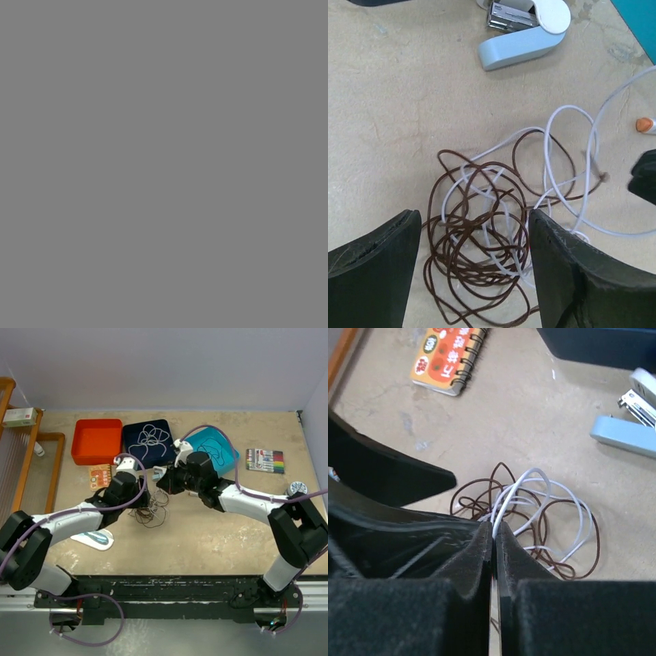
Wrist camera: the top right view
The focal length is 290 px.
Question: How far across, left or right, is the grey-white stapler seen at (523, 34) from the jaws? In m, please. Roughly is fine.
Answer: right 0.03 m

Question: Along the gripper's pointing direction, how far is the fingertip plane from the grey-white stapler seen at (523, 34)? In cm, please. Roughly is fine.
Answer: 12 cm

